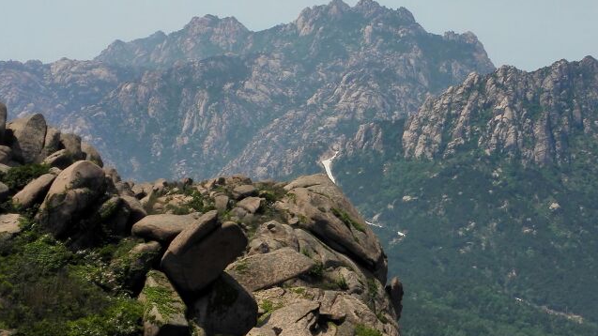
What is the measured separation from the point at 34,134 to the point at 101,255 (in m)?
17.6

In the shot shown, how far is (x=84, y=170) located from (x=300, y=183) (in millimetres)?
22909

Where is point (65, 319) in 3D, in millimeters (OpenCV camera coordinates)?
(-7530, 5129, 20890)

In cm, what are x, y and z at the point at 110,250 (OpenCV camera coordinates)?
(-739, 343, 2530)

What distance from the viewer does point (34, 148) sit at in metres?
39.1

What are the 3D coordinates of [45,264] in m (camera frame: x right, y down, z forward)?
(-9.06, 3.65, 23.45)

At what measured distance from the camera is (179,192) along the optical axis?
41.2 meters

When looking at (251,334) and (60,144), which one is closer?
(251,334)

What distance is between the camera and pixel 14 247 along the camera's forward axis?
79.0ft

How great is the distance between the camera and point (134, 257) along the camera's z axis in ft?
79.6

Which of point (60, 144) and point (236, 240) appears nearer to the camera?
point (236, 240)

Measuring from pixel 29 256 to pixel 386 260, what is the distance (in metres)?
26.1

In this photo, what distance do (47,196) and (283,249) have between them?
10807 mm

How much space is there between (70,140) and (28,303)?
24164 mm

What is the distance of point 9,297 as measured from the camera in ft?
69.9

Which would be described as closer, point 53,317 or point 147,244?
point 53,317

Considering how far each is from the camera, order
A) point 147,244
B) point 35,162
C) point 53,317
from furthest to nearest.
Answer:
point 35,162
point 147,244
point 53,317

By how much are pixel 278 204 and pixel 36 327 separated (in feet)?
73.3

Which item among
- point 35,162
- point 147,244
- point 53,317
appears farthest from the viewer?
point 35,162

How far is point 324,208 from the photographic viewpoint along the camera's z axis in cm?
4158

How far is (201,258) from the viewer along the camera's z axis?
23.6 m

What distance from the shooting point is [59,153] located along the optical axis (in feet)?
105

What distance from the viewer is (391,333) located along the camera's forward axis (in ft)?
102
